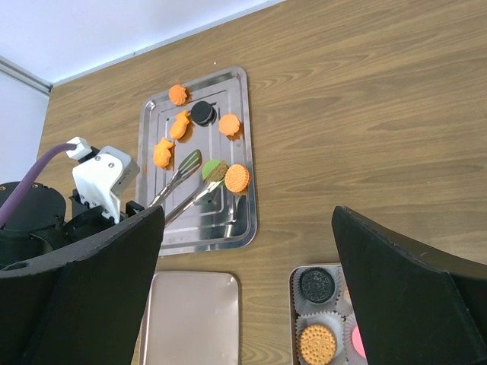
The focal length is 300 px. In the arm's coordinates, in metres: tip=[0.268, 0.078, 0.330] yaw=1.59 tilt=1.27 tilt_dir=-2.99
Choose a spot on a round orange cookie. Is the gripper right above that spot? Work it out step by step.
Round orange cookie: at (316, 345)
Where the gripper would land: (340, 266)
Error right in the picture ~ -0.038 m
Error up in the picture ~ -0.100 m
Picture right, in the arm's axes = (cos(yaw), sin(yaw)) = (cos(1.59), sin(1.59)) = (-0.019, 1.000)
Picture up, in the arm's axes = (-sin(yaw), cos(yaw)) = (-1.000, -0.019)
Move = error right * picture right + error up * picture up = -0.038 * (-0.019, 1.000) + (-0.100) * (-1.000, -0.019) = (0.101, -0.036) m
Target = tip + move = (0.268, 0.078) + (0.101, -0.036) = (0.369, 0.042) m
Distance to move = sqrt(0.101**2 + (-0.036)**2) = 0.107 m
Lined up (within 0.02 m)? 0.107 >= 0.02, so no
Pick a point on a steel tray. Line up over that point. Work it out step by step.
Steel tray: at (221, 222)
Where the gripper would land: (340, 266)
Error right in the picture ~ -0.191 m
Error up in the picture ~ 0.082 m
Picture right, in the arm's axes = (cos(yaw), sin(yaw)) = (cos(1.59), sin(1.59)) = (-0.019, 1.000)
Picture up, in the arm's axes = (-sin(yaw), cos(yaw)) = (-1.000, -0.019)
Move = error right * picture right + error up * picture up = -0.191 * (-0.019, 1.000) + 0.082 * (-1.000, -0.019) = (-0.078, -0.193) m
Target = tip + move = (0.268, 0.078) + (-0.078, -0.193) = (0.190, -0.115) m
Distance to move = sqrt((-0.078)**2 + (-0.193)**2) = 0.208 m
Lined up already (within 0.02 m)? 0.208 >= 0.02, so no
